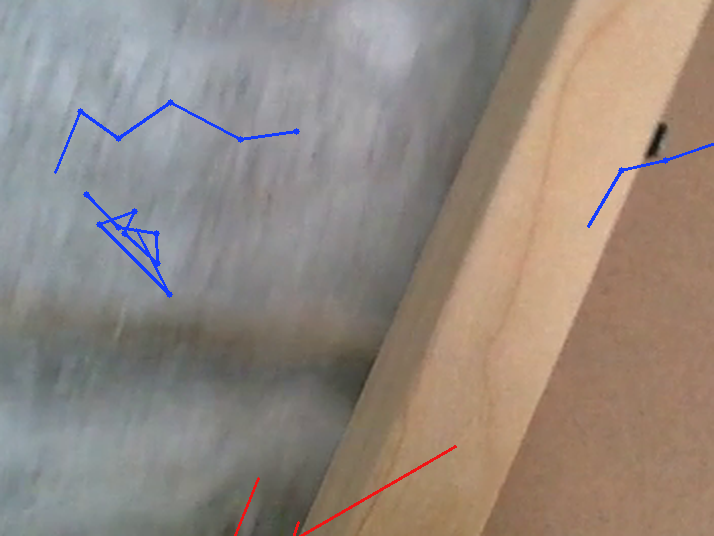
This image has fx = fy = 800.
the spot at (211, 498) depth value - 10cm.
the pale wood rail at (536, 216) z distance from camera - 9cm.
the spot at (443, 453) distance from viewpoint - 9cm.
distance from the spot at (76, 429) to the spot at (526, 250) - 6cm.
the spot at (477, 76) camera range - 10cm.
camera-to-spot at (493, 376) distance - 9cm.
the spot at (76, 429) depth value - 9cm.
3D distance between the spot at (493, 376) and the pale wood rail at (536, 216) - 2cm.
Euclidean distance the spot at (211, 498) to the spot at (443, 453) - 3cm.
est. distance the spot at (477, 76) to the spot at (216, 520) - 6cm.
